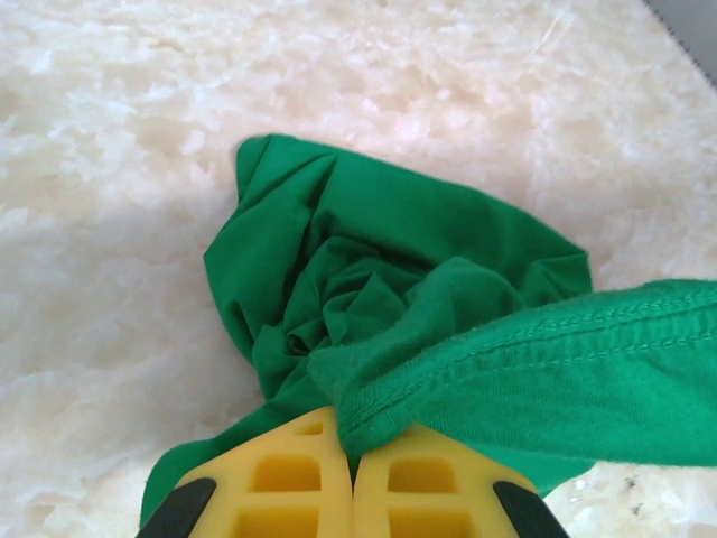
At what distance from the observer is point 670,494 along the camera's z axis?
1.017ft

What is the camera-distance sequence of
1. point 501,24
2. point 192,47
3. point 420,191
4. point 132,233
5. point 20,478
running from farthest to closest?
1. point 501,24
2. point 192,47
3. point 420,191
4. point 132,233
5. point 20,478

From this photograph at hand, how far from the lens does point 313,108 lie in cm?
38.4

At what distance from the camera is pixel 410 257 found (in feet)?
1.05

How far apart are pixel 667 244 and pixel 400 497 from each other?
0.45 metres

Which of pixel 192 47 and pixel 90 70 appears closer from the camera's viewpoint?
pixel 90 70

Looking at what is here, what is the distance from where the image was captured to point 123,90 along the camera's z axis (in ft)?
1.15

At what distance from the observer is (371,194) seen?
0.33 metres

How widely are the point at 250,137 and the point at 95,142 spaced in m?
0.12

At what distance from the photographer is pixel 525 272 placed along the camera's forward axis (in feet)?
1.08

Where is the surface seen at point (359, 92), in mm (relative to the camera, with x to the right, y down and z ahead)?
(7, -165, 402)

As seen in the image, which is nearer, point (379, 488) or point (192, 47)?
point (379, 488)

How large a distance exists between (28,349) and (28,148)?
150 mm

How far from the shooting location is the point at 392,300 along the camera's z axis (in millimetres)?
294

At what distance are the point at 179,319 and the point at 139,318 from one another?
25mm

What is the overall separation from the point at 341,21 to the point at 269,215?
25.2cm

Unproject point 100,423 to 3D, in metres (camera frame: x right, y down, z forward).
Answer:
(-0.148, 0.089, 0.258)

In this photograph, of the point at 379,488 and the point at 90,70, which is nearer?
the point at 379,488

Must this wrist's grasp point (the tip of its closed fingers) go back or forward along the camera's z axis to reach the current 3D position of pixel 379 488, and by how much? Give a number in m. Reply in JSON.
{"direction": "back", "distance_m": 0.031}

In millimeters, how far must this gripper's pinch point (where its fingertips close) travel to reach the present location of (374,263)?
221

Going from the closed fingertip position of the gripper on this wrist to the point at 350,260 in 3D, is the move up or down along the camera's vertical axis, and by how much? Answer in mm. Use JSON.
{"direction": "up", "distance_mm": 43}

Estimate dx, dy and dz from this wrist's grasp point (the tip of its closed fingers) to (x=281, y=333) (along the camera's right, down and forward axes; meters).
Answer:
(-0.043, 0.003, 0.176)

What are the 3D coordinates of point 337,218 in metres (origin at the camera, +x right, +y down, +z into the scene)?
(-0.009, -0.038, 0.310)

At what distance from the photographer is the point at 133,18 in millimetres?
382

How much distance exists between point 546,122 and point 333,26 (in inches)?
9.11

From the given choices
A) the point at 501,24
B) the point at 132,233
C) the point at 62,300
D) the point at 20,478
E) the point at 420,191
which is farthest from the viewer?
the point at 501,24

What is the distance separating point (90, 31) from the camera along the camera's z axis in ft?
1.21
